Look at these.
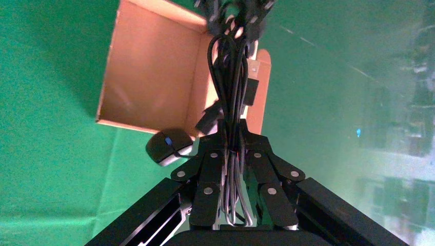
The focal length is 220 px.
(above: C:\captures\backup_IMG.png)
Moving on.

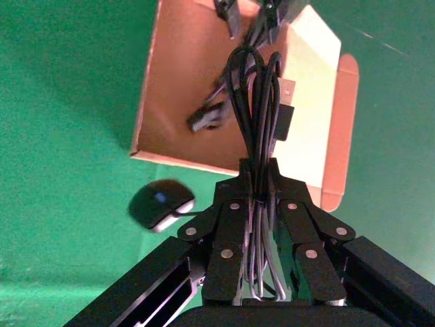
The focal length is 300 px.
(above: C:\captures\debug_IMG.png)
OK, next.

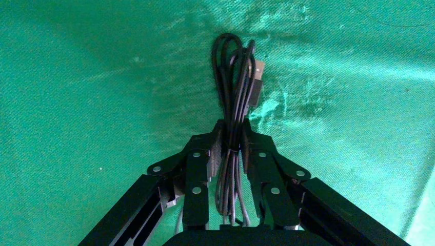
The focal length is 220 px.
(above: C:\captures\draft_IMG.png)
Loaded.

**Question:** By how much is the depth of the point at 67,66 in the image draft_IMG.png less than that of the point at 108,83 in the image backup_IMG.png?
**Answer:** 24.9 centimetres

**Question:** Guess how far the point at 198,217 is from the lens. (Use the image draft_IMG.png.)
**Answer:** approximately 7.6 centimetres

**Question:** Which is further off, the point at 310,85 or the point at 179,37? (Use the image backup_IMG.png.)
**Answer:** the point at 310,85

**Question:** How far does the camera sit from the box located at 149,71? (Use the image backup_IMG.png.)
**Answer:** approximately 44.0 centimetres

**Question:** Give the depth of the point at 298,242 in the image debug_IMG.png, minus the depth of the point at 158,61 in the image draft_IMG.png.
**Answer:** -6.6 centimetres

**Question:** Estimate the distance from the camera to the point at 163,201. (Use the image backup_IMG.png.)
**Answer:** approximately 8.8 centimetres

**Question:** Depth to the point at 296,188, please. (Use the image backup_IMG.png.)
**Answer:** approximately 9.6 centimetres

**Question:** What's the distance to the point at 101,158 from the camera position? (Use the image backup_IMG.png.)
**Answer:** approximately 39.6 centimetres

